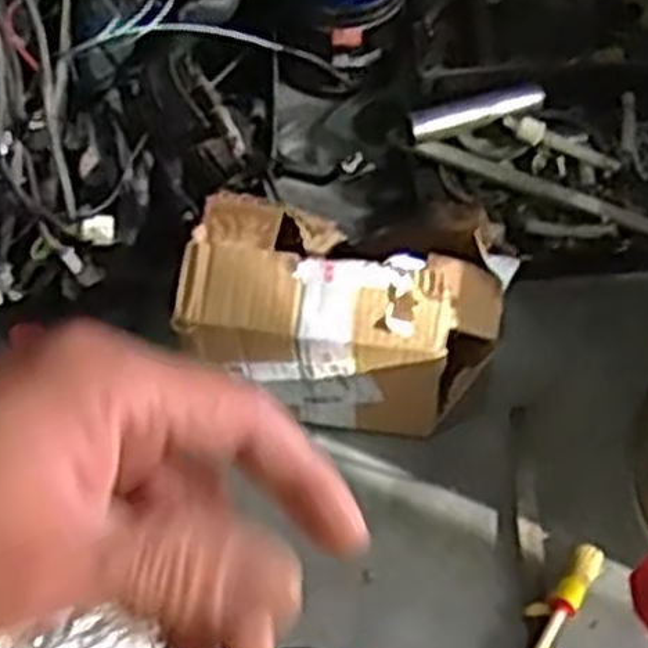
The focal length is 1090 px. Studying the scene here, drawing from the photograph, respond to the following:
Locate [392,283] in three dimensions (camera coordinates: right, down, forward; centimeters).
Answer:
(5.5, -3.3, 87.8)

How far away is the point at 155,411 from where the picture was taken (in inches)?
10.72

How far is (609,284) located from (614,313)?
0.038m

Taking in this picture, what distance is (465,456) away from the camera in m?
1.014

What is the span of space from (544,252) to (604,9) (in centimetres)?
34.0

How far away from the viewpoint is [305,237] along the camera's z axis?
97.2cm

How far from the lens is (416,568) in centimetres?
94.5

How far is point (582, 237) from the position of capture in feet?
3.593

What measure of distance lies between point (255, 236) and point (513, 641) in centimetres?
40.8

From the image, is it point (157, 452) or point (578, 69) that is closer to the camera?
point (157, 452)

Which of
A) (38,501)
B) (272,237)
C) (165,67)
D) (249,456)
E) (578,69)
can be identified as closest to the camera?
(38,501)

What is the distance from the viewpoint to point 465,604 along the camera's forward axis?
0.926 meters

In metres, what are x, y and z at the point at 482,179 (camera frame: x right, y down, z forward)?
(0.167, -0.152, 1.148)

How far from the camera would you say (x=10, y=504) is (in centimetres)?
25.5

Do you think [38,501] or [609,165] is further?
[609,165]

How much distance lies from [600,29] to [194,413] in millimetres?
1097

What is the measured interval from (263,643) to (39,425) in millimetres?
82

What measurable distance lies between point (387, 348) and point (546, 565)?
0.244m

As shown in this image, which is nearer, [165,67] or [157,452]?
[157,452]

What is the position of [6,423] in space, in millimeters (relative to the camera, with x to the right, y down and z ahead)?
(-75, 24, 258)

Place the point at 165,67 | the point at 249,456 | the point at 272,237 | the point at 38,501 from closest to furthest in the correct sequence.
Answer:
the point at 38,501 < the point at 249,456 < the point at 272,237 < the point at 165,67

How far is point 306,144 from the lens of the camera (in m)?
1.226

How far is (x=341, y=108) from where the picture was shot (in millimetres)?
1259
